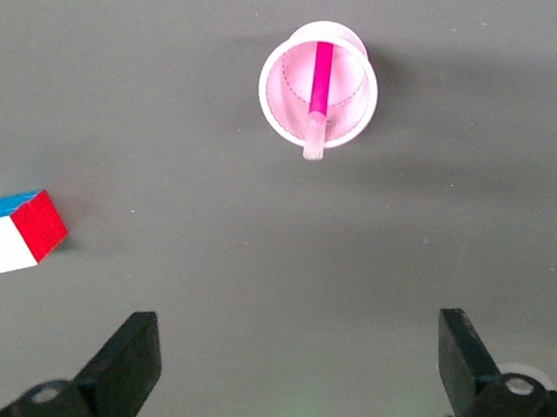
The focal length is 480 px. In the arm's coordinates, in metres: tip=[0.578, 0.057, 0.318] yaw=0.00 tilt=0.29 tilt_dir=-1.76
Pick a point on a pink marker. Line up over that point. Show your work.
Pink marker: at (320, 95)
Going straight down, the gripper lands at: (336, 116)
Error right in the picture: about -0.012 m
Error up in the picture: about 0.024 m
Picture right, in the arm's axes = (cos(yaw), sin(yaw)) = (cos(0.00), sin(0.00)) = (1.000, 0.000)
Picture up, in the arm's axes = (-sin(yaw), cos(yaw)) = (0.000, 1.000)
Move = error right * picture right + error up * picture up = -0.012 * (1.000, 0.000) + 0.024 * (0.000, 1.000) = (-0.012, 0.024) m
Target = tip + move = (0.578, 0.057) + (-0.012, 0.024) = (0.566, 0.081) m
Length of the move = sqrt((-0.012)^2 + 0.024^2) = 0.027 m
Already lined up (within 0.02 m)? 0.027 >= 0.02, so no
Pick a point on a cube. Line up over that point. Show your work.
Cube: at (14, 232)
Going straight down, the gripper lands at: (336, 116)
Error right in the picture: about -0.326 m
Error up in the picture: about -0.116 m
Picture right, in the arm's axes = (cos(yaw), sin(yaw)) = (cos(0.00), sin(0.00)) = (1.000, 0.000)
Picture up, in the arm's axes = (-sin(yaw), cos(yaw)) = (0.000, 1.000)
Move = error right * picture right + error up * picture up = -0.326 * (1.000, 0.000) + (-0.116) * (0.000, 1.000) = (-0.326, -0.116) m
Target = tip + move = (0.578, 0.057) + (-0.326, -0.116) = (0.252, -0.059) m
Length of the move = sqrt((-0.326)^2 + (-0.116)^2) = 0.346 m
Already lined up (within 0.02 m)? 0.346 >= 0.02, so no
